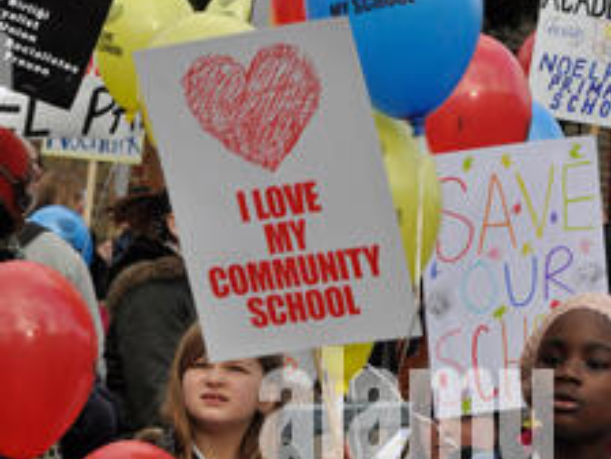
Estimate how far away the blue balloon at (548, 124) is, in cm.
542.2
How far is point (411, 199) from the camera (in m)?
3.658
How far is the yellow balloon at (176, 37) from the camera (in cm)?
452.7
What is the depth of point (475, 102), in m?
4.719
